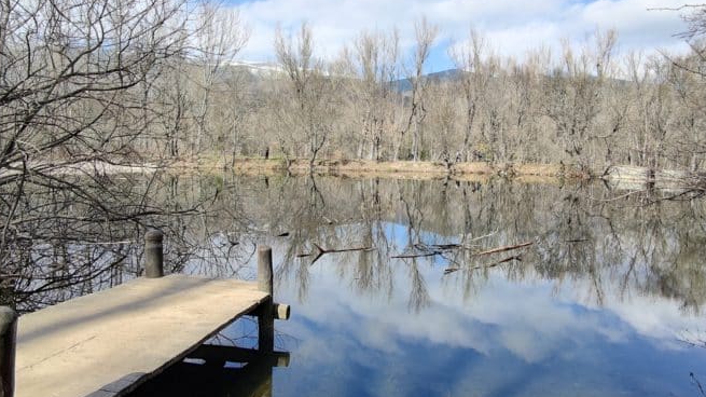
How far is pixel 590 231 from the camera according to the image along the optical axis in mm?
19274

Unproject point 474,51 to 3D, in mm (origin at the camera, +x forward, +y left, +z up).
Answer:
(45689, -9666, 11675)

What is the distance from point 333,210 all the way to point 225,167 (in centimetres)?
2012

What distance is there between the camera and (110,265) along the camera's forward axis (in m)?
10.4

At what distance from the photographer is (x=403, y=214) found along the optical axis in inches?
882

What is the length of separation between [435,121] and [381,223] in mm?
26891

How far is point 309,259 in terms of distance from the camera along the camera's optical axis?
13.9 metres

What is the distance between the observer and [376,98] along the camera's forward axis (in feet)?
152

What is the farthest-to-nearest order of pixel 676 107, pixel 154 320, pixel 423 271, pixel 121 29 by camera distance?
1. pixel 676 107
2. pixel 423 271
3. pixel 121 29
4. pixel 154 320

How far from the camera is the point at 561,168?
1637 inches

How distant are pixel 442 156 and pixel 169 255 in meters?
35.3

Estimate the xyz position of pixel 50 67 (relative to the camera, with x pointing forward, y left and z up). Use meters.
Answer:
(9.87, 5.06, 2.20)

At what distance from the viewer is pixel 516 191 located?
31.9 m

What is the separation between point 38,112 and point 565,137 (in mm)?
41619

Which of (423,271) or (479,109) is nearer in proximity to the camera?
(423,271)

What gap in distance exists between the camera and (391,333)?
9.13 m

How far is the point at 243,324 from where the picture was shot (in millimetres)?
8834

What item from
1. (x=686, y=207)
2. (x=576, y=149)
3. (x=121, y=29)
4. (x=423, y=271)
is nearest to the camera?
(x=121, y=29)

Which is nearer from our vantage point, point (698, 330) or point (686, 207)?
point (698, 330)

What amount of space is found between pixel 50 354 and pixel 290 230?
1224cm

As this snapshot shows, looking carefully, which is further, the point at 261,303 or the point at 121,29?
the point at 121,29

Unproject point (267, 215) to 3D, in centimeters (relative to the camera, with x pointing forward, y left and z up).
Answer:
(1989, 286, -55)

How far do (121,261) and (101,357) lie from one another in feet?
21.5
